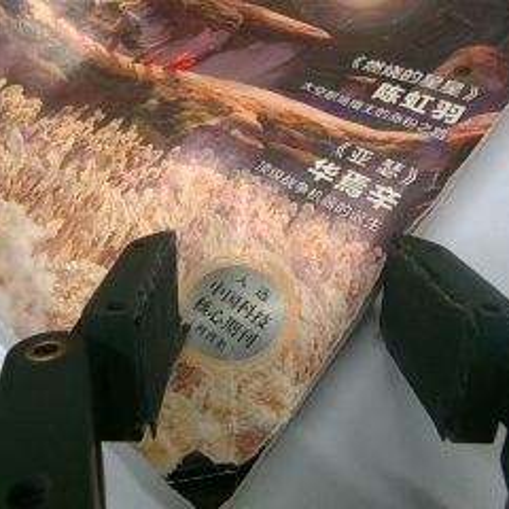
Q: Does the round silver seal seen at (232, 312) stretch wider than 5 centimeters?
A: no
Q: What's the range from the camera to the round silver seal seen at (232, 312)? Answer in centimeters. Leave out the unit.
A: 9.1
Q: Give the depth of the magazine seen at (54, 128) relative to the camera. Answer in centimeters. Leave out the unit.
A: 13.7
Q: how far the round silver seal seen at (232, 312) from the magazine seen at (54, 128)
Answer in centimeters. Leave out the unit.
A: 8.6
